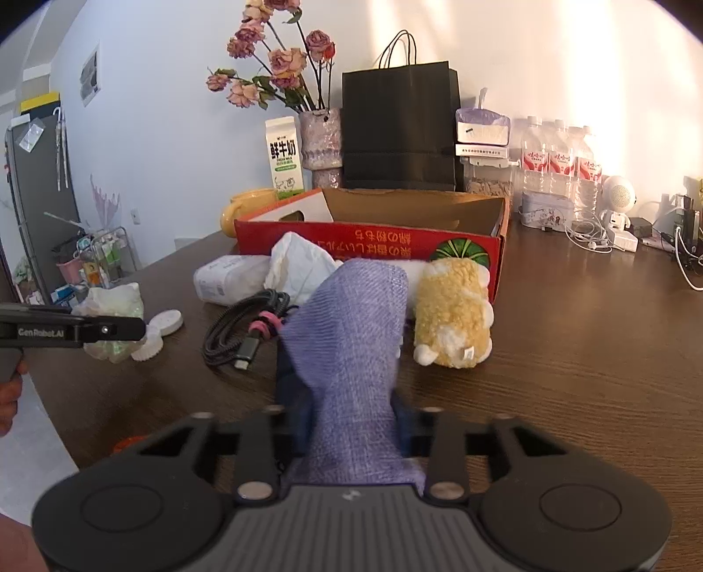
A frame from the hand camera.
**How far into the scene is the spot at (622, 331), counting from the camera?**
Approx. 24.7 cm

**The spot at (355, 139) or the spot at (447, 361), farther from camera?**
The spot at (355, 139)

**The spot at (483, 323) from the spot at (447, 361), distance?**
Approx. 3.6 cm

